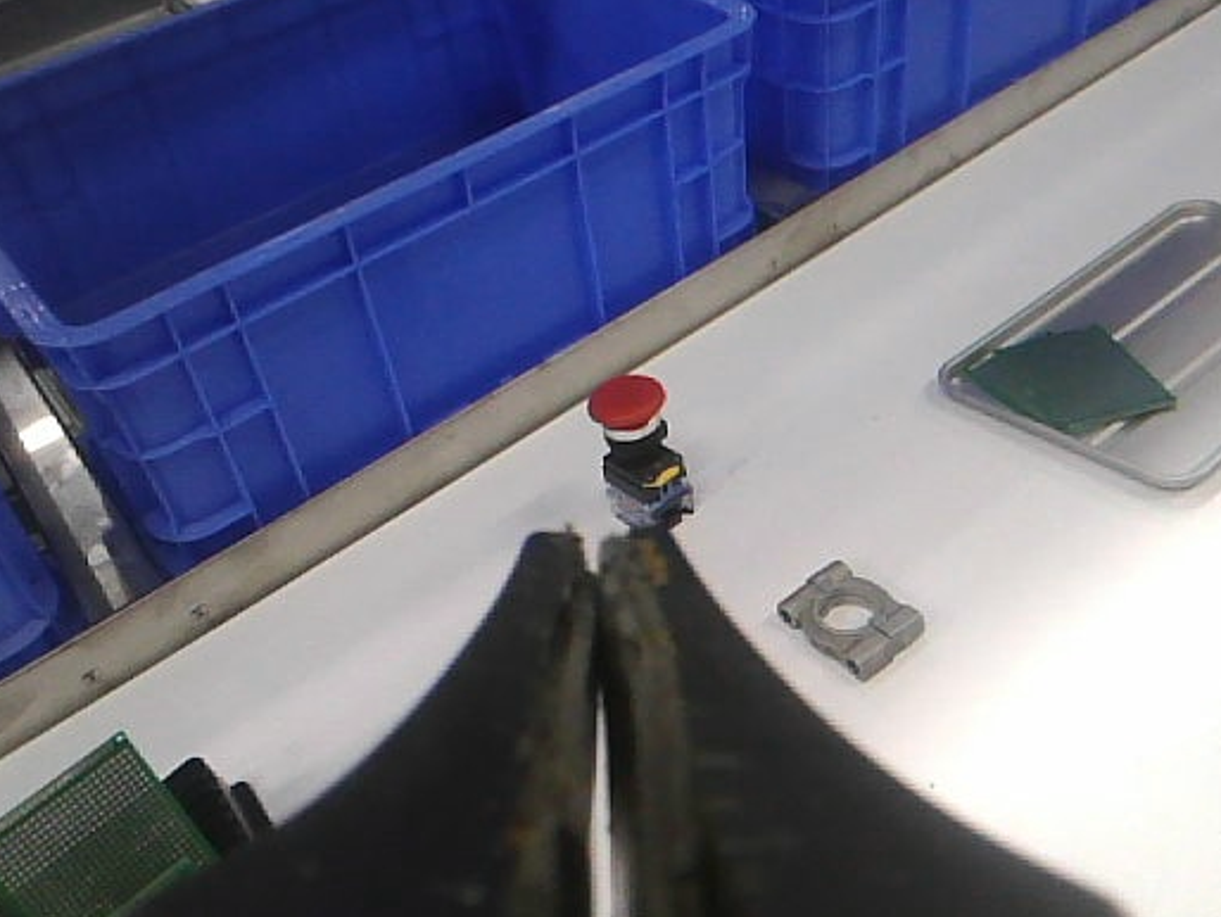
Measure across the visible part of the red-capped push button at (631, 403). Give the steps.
Actual span ≈ 3.7 cm
Edges: (587, 403), (663, 403)
Span in pixels = 663 - 587 = 76 px
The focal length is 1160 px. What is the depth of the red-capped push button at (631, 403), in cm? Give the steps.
Depth = focal length · actual span / span in pixels = 1160 · 3.7 / 76 = 56.5 cm
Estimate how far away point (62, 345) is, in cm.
50.0
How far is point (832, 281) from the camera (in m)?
0.752
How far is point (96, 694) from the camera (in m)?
0.582
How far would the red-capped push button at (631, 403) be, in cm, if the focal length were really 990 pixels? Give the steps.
Depth = focal length · actual span / span in pixels = 990 · 3.7 / 76 = 48.2 cm
